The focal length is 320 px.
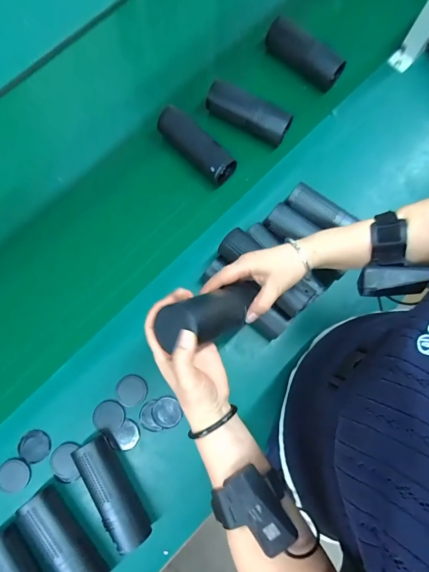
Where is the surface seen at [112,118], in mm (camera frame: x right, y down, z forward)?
(-236, -375, 778)

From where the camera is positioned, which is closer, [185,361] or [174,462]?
[185,361]

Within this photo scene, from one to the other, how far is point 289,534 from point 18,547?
1.450 feet

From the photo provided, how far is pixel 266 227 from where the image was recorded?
1.922ft

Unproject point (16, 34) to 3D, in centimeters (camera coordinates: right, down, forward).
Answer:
(-72.8, -90.7, 127.0)

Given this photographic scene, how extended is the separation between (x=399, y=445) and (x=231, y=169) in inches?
21.56

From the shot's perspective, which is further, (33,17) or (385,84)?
(33,17)

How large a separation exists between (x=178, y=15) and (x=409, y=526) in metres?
1.313

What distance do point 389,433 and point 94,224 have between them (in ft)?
1.989

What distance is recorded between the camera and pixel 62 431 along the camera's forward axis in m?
0.507

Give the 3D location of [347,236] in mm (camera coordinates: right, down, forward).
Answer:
(155, -55, 393)

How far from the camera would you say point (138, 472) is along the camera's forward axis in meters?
0.500

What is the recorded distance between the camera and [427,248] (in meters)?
0.370

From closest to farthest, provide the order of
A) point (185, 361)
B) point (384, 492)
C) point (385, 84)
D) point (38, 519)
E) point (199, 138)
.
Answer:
point (384, 492) < point (185, 361) < point (38, 519) < point (199, 138) < point (385, 84)

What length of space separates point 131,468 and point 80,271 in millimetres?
389

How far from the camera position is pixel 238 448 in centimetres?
31.5

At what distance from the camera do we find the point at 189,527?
0.472 metres

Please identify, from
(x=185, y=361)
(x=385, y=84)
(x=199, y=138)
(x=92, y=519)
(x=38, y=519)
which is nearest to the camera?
(x=185, y=361)

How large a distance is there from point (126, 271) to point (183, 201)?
0.178 metres

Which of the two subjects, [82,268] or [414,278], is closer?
[414,278]

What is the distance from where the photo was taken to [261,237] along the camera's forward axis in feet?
1.841

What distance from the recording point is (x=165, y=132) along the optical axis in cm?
64.9

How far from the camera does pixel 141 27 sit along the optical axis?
1.111 m
